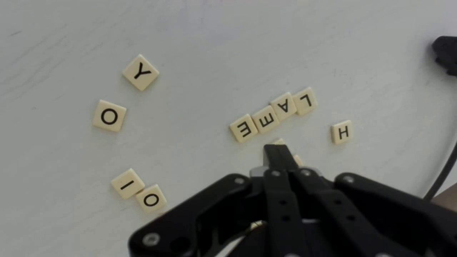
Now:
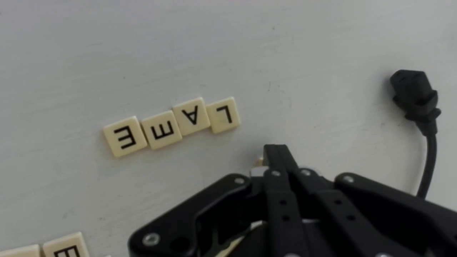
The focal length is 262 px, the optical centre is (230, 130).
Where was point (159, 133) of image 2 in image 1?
[264, 122]
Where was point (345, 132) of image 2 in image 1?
[397, 95]
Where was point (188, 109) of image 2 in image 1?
[281, 102]
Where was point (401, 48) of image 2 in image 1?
[440, 16]
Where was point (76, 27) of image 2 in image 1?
[205, 62]
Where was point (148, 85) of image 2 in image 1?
[253, 91]
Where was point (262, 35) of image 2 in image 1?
[326, 36]
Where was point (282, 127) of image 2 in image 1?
[347, 101]
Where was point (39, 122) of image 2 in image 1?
[193, 129]
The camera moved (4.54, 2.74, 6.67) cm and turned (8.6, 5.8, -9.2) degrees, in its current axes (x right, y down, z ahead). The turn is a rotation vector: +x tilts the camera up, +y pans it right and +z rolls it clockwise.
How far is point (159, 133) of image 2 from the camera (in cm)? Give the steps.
Same point in image 1: (264, 122)
Lens distortion: small
Corrected for the turn = (264, 122) rotated by (-8.6, -5.8, 9.2) degrees = (235, 165)
Parallax in x = 235 - 159 = 76 px
Pixels from centre = 235 - 230 = 5 px
Depth = (focal length * move right - pixels from centre * move ahead) / parallax = (262 * 4.54 - 5 * 6.67) / 76 = (1189.48 - 33.35) / 76 = 1156.13 / 76 = 15.2 cm
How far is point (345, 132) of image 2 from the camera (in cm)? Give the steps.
Same point in image 1: (397, 95)
Lens distortion: small
Corrected for the turn = (397, 95) rotated by (-8.6, -5.8, 9.2) degrees = (362, 159)
Parallax in y = 159 - 132 = 27 px
Pixels from centre = 159 - 130 = 29 px
Depth = (focal length * move down - pixels from centre * move ahead) / parallax = (262 * 2.74 - 29 * 6.67) / 27 = (717.88 - 193.43) / 27 = 524.45 / 27 = 19.4 cm
